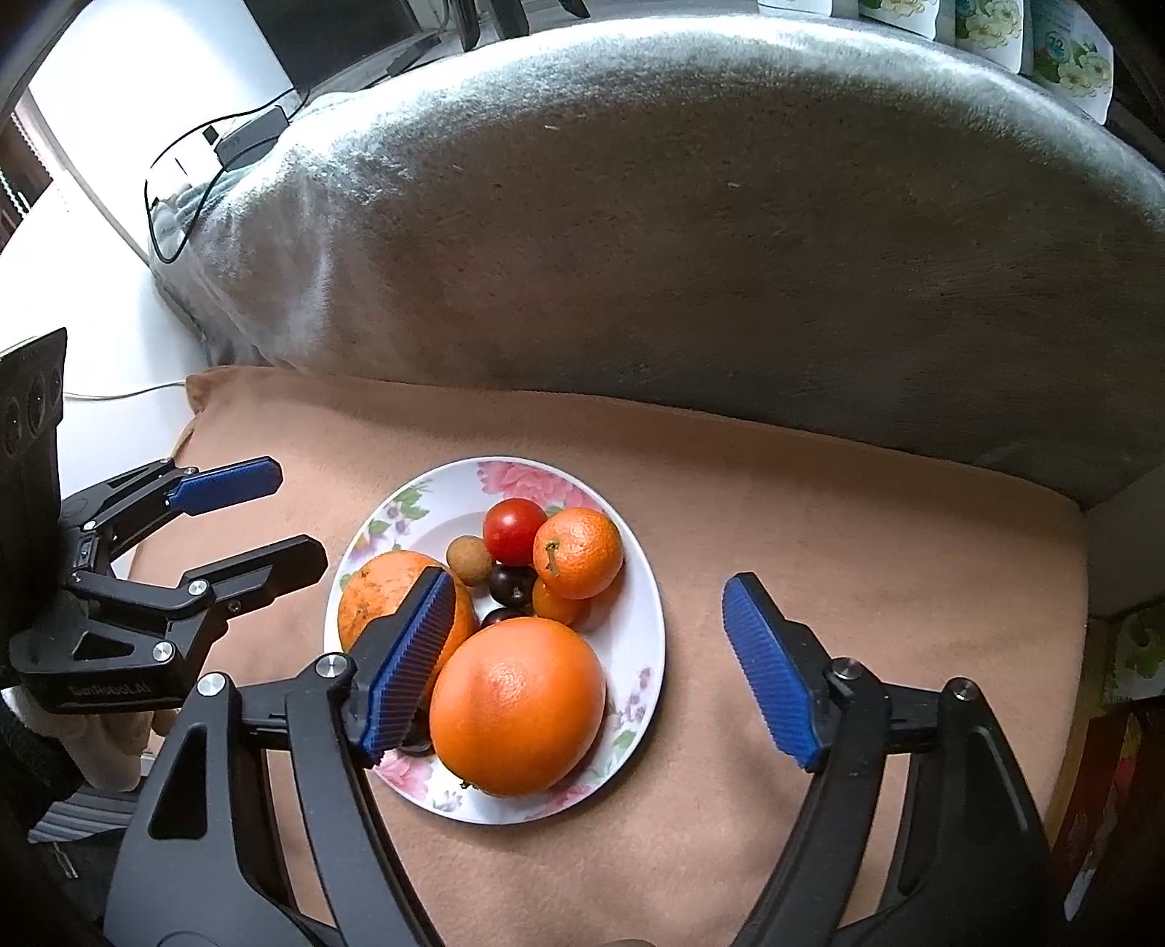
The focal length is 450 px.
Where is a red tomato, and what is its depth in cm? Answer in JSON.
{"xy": [511, 524], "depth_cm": 19.0}
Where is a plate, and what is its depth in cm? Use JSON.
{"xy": [438, 508], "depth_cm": 22.8}
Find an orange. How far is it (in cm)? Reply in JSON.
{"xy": [515, 712], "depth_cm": 12.7}
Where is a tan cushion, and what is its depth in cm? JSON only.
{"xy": [928, 570], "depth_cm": 16.1}
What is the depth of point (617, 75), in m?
0.088
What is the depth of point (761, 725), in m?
0.159
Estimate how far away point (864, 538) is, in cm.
17.8
